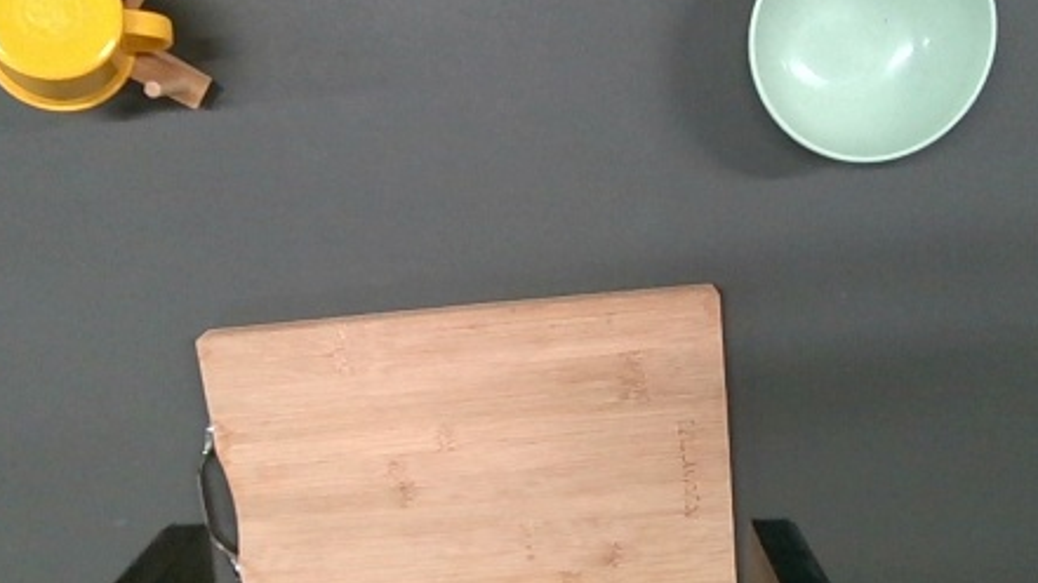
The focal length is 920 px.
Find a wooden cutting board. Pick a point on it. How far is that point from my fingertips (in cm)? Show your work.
Where the fingertips would meet: pixel (484, 580), depth ≈ 16.4 cm
Wooden cutting board: pixel (490, 473), depth ≈ 59.1 cm
Ahead = object depth - fingertip depth = 59.1 - 16.4 = 42.7 cm
Right of the fingertips ≈ -2.2 cm
Down from the fingertips ≈ 9.2 cm
Total distance = √(ahead² + right² + down²) = √(42.7² + (-2.2)² + 9.2²) = 43.7 cm
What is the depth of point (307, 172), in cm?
56.6
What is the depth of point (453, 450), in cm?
58.8
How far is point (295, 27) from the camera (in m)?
0.548
